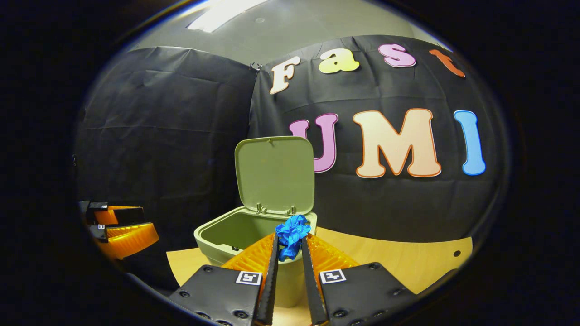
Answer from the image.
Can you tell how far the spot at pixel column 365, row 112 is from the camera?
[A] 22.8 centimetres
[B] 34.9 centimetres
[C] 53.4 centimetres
C
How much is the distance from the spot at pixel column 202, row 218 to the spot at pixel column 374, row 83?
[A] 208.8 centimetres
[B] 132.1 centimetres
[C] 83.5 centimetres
B
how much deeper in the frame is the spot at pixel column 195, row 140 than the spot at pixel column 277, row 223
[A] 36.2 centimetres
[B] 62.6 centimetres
A
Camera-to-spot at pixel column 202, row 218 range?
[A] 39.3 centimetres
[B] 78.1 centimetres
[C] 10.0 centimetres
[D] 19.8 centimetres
B
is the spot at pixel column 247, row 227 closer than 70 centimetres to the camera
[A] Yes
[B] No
A
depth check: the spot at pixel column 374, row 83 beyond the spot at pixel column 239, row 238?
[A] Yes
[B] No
A
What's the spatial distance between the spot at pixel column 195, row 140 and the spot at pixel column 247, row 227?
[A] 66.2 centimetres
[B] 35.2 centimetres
A
